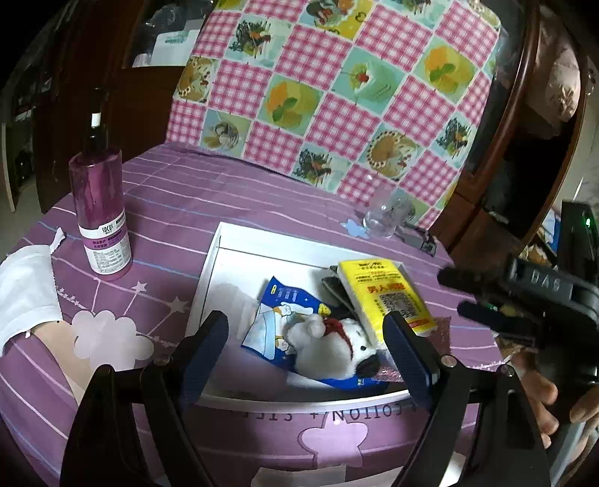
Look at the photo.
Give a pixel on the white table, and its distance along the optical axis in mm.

not in the image

Find the depth of the spot at x=192, y=168.

433 mm

which one closer to camera, the purple tablecloth @ x=187, y=195 or the spot at x=371, y=348?

the spot at x=371, y=348

Can you see the blue packet?

yes

Find the plush toy. Give the pixel, then the depth in mm.

x=330, y=350, 155 mm

